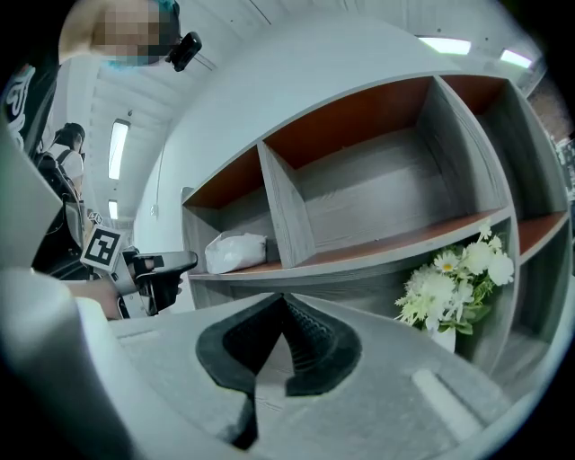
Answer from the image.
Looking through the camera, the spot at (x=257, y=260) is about 27.8 centimeters away.
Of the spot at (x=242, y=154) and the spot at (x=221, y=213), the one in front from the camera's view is the spot at (x=242, y=154).
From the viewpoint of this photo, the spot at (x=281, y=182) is 22.0 centimeters away.
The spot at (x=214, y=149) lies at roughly 48.9 centimeters from the camera.
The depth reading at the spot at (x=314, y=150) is 25.0 centimeters.
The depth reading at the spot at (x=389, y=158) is 21.5 centimeters.
